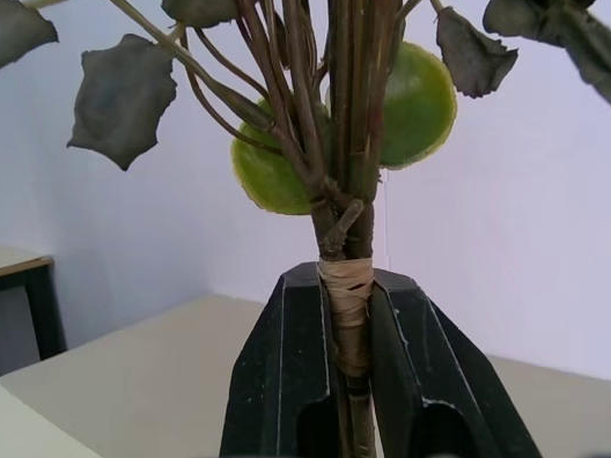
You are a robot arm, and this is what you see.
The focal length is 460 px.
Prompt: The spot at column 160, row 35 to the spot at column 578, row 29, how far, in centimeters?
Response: 8.2

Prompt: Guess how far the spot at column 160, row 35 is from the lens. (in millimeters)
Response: 90

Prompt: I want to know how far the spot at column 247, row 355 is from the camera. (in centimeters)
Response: 7.0

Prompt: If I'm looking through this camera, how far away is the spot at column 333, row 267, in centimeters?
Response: 8.5

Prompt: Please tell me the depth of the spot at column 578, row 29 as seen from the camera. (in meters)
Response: 0.089

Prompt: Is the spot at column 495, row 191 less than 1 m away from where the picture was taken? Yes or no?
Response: yes

